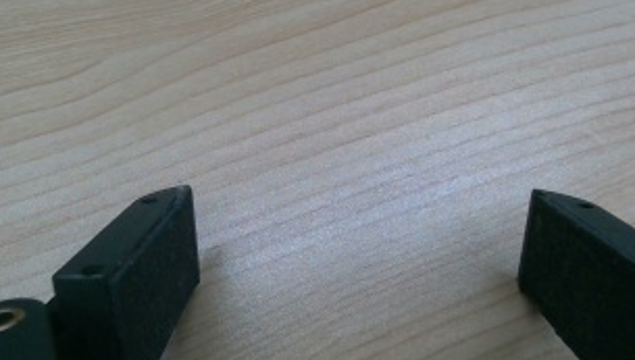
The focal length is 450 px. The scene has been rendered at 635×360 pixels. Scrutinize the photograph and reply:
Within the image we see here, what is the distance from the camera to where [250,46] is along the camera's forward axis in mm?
143

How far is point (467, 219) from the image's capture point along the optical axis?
0.116m

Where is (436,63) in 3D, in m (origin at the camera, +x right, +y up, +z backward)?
(0.037, 0.036, -0.140)

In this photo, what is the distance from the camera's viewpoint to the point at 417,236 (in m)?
0.113

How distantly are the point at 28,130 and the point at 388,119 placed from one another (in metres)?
0.103

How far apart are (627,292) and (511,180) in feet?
0.189

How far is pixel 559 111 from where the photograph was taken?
13.2 centimetres

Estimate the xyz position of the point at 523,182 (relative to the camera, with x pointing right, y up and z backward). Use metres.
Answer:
(0.055, -0.001, -0.121)

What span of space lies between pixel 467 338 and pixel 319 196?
0.161ft

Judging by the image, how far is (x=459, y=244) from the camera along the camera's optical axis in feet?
0.369

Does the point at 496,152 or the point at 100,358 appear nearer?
the point at 100,358

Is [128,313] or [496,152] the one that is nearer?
[128,313]

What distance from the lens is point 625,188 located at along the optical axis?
12.0 centimetres

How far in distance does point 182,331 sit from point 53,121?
0.241ft

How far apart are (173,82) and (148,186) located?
35mm

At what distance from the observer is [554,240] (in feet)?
0.271

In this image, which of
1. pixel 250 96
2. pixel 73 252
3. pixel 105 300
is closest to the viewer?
pixel 105 300

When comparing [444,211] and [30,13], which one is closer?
[444,211]

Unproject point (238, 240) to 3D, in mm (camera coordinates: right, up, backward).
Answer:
(-20, -15, -113)

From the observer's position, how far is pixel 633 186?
4.73 inches

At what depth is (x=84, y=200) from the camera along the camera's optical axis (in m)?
0.117

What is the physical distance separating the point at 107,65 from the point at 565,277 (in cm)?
13.5

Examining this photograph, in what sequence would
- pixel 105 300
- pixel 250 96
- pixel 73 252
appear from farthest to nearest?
pixel 250 96, pixel 73 252, pixel 105 300
